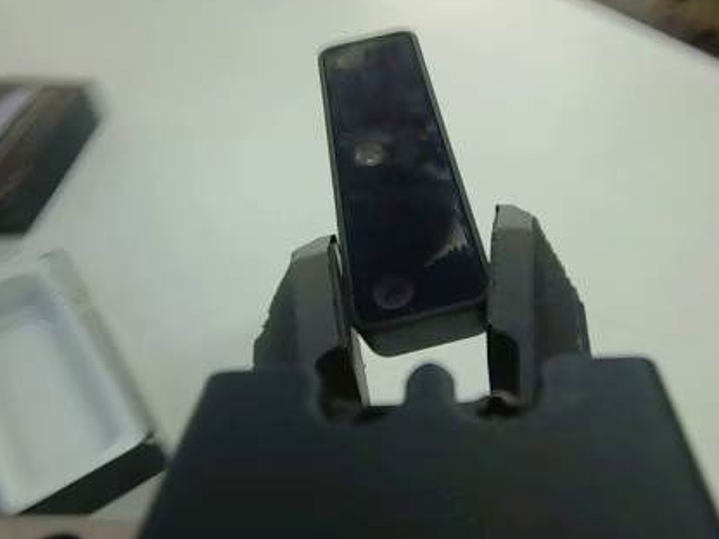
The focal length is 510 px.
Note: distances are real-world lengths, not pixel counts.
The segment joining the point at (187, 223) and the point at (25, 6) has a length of 0.318m.
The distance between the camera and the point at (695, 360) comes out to 0.223m.
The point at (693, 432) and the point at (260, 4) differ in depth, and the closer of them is the point at (693, 432).
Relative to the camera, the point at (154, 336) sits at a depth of 0.234m.
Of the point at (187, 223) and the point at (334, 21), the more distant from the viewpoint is the point at (334, 21).
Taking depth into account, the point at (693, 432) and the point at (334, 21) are 0.434m apart.
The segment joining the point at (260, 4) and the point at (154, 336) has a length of 0.374m.
